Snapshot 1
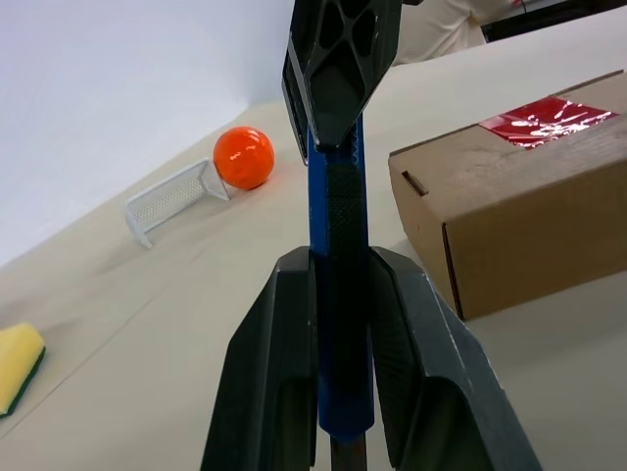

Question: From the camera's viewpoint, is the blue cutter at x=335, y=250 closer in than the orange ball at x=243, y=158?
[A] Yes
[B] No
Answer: A

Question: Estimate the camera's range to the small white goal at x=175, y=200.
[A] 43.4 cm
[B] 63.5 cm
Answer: A

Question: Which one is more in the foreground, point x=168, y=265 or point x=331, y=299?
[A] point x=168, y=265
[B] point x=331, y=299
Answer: B

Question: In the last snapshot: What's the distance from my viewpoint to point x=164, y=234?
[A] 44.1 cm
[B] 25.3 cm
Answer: A

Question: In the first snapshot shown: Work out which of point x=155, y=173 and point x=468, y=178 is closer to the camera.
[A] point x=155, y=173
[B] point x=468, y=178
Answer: B

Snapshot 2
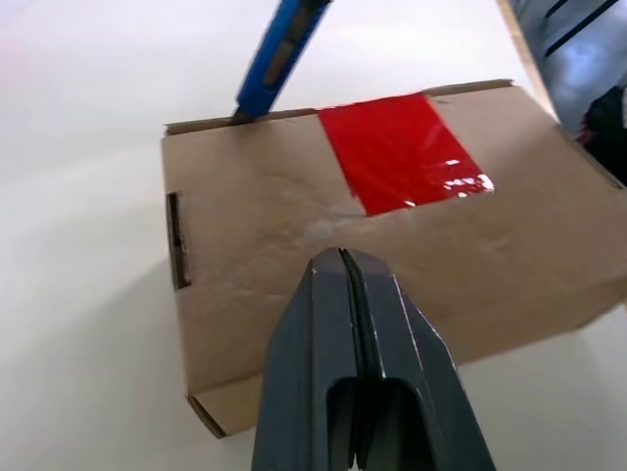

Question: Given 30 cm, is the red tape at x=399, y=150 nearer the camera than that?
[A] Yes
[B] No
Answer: A

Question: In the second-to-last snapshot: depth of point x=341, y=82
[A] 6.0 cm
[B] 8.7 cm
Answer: B

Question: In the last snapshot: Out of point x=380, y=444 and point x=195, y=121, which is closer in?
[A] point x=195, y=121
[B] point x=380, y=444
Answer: B

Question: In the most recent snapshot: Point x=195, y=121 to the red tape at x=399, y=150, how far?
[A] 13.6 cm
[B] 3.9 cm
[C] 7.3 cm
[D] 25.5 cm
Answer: C

